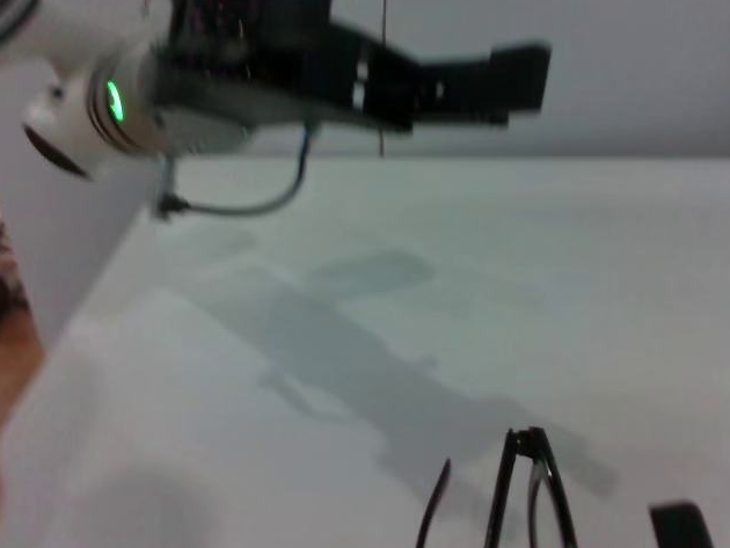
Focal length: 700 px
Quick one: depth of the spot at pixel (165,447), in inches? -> The spot at pixel (165,447) sits about 14.4 in away.
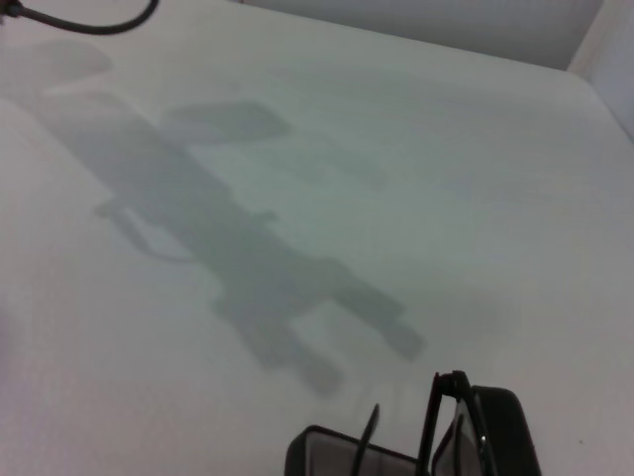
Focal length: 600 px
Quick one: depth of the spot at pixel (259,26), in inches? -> The spot at pixel (259,26) sits about 22.3 in away.
